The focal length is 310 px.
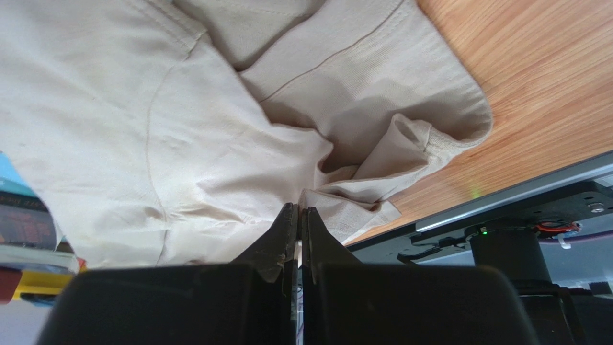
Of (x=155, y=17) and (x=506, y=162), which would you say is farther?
(x=506, y=162)

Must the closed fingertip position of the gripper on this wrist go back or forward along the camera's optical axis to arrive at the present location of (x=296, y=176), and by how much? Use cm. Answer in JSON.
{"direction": "forward", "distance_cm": 9.5}

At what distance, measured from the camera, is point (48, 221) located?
0.35 metres

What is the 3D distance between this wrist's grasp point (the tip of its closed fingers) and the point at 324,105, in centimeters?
6.7

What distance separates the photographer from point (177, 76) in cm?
16.5

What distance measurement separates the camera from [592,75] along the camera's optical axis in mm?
156

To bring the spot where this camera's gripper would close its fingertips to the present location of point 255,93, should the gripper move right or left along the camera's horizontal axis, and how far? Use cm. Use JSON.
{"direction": "left", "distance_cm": 2.6}

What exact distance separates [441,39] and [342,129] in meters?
0.08

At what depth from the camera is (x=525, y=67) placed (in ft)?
0.50

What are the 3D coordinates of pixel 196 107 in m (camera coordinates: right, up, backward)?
(-0.064, 0.039, -0.186)

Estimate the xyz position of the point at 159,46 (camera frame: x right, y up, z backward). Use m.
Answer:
(-0.069, 0.060, -0.148)

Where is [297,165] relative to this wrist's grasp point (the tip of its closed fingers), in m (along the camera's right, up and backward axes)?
(-0.003, 0.022, -0.084)

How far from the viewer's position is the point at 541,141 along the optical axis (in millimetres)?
208

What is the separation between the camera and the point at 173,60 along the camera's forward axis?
155mm

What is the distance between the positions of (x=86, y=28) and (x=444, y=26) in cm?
16.1

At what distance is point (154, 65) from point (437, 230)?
0.36 m

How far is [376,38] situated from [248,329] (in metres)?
0.14

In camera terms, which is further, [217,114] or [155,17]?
[217,114]

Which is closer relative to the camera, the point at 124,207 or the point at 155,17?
the point at 155,17

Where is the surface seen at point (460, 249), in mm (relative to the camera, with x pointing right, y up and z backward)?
(209, -103, -406)

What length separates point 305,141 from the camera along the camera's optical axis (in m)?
0.21

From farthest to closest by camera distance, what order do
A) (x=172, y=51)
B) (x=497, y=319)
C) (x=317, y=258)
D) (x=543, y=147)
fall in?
(x=543, y=147)
(x=172, y=51)
(x=317, y=258)
(x=497, y=319)

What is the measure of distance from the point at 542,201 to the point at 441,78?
0.22 metres

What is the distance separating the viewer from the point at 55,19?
0.448 ft

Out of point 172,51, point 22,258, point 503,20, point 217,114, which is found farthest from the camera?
point 22,258

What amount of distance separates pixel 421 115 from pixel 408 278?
17.2 centimetres

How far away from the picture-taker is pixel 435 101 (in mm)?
176
